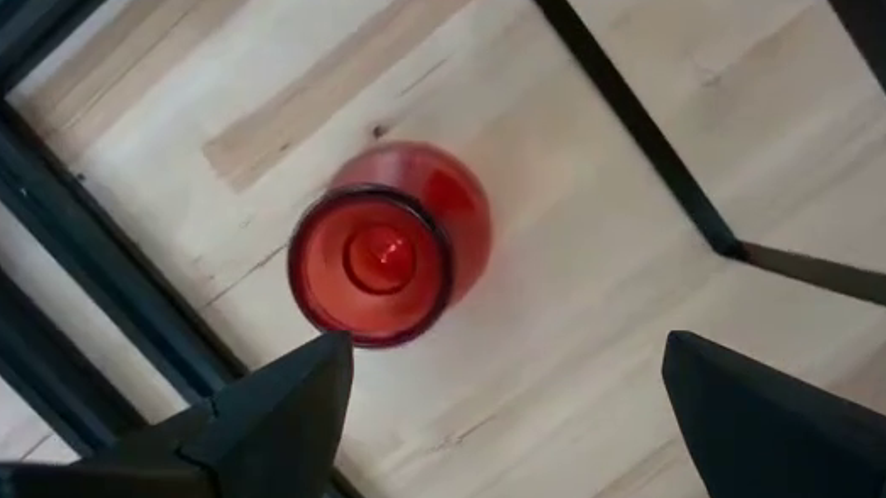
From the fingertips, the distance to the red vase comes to 50 mm.
